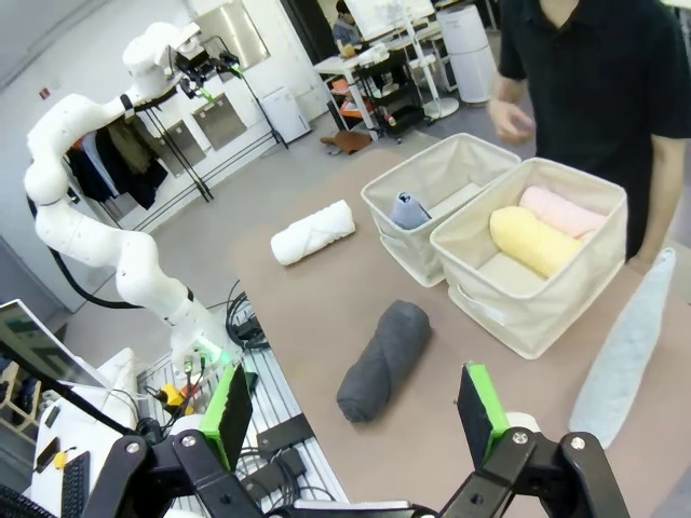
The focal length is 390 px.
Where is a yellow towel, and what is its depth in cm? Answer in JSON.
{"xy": [522, 236], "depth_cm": 63.1}
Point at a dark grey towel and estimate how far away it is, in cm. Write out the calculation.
Location: (390, 356)
Endpoints: (349, 420), (418, 307)
Apparent size = √((418 − 349)² + (420 − 307)²) = 132 px
True size ≈ 21.1 cm
Distance from the camera = focal length × true size ÷ apparent size = 390 × 21.1 ÷ 132 = 62.3 cm
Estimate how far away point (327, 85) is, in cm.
348.2
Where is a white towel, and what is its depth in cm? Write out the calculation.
Location: (332, 223)
Endpoints: (273, 253), (351, 212)
Apparent size = √((351 − 273)² + (253 − 212)²) = 88 px
True size ≈ 21.4 cm
Distance from the camera = focal length × true size ÷ apparent size = 390 × 21.4 ÷ 88 = 94.8 cm
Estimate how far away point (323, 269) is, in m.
0.914
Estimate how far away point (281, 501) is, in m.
0.676
